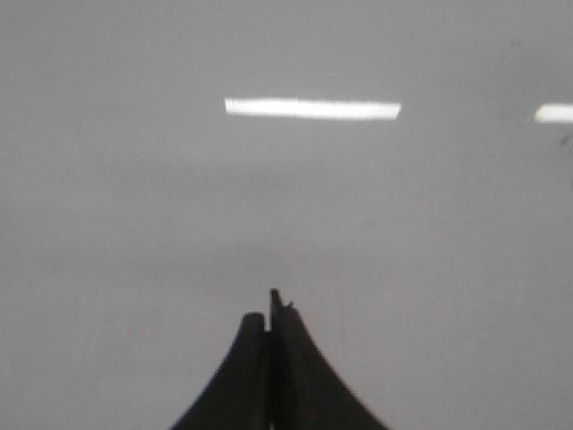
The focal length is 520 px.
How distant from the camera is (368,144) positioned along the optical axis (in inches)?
16.19

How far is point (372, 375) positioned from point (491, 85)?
250 mm

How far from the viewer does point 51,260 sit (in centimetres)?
41.3

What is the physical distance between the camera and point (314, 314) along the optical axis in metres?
0.428

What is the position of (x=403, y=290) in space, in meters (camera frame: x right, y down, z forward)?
(0.094, 0.061, 0.427)

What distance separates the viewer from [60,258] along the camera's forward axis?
41.3 centimetres

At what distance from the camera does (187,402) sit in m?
0.438

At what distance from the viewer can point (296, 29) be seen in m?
0.398

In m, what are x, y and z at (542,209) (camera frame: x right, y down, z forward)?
(0.202, -0.005, 0.424)

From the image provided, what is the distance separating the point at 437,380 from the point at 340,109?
23.6 cm

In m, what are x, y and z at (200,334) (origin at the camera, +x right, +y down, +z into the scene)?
(-0.070, 0.098, 0.427)

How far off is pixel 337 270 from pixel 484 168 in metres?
0.140

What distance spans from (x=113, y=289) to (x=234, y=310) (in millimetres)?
99

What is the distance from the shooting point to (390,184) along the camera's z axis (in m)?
0.415

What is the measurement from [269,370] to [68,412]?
0.416 m

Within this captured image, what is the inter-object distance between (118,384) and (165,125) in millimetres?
218

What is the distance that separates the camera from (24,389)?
1.415 ft

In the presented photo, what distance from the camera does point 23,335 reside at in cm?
42.3
